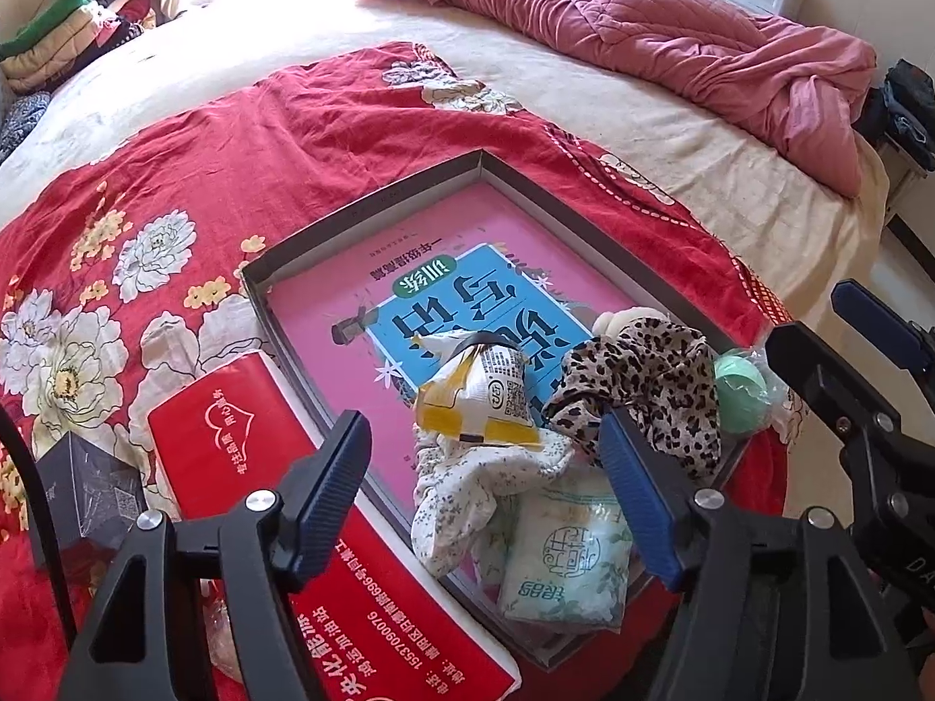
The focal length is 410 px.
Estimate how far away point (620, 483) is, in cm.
9.8
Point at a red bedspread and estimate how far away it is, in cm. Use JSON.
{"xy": [139, 243], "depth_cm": 30.6}
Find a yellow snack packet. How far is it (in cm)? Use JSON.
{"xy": [475, 398], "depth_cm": 16.3}
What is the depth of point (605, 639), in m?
0.170
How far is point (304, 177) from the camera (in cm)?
35.5
